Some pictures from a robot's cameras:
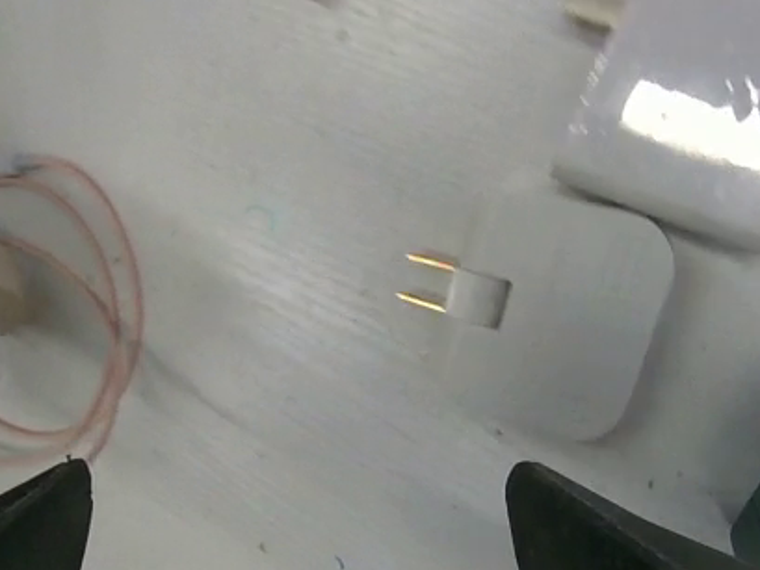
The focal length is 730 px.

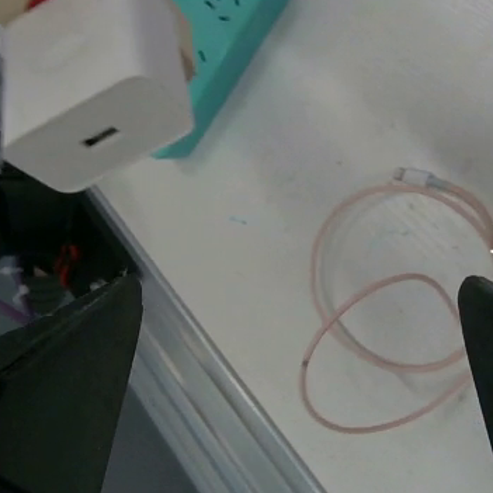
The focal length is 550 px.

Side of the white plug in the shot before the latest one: right.
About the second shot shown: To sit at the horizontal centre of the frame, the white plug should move right.
